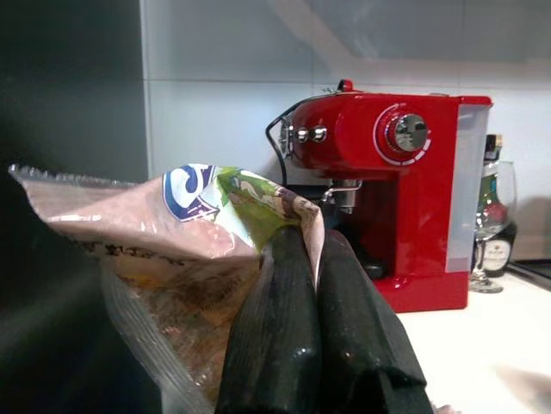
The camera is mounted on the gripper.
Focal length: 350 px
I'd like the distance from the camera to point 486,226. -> Approx. 52.3 cm.
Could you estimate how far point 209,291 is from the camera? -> Approx. 10.6 cm.
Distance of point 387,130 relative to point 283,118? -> Approx. 14.3 cm.
